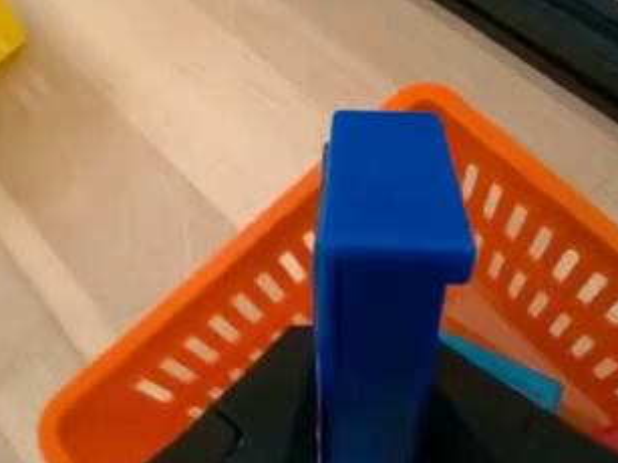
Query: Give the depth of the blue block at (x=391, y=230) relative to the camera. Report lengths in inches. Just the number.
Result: 2.8
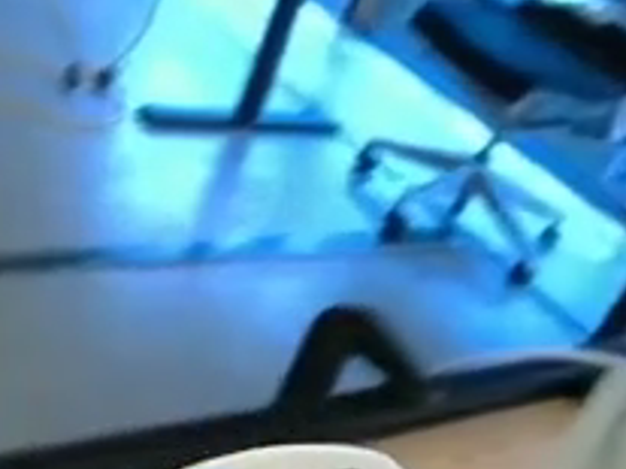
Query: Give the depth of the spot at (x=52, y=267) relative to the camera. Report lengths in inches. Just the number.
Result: 82.7
